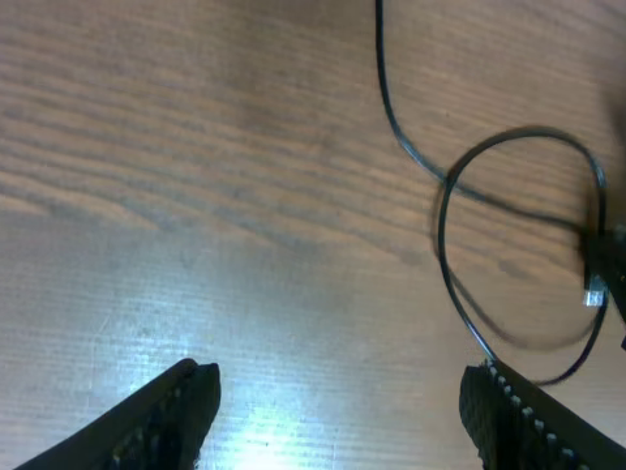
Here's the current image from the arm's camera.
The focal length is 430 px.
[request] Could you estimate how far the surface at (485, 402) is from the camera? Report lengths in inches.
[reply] around 3.4 inches
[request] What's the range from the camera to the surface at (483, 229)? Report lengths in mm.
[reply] around 307 millimetres
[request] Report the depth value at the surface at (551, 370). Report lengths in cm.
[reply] around 33.3 centimetres
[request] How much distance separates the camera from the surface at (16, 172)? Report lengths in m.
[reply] around 0.251 metres
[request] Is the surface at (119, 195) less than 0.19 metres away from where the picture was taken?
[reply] no
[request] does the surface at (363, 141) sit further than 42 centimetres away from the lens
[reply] no
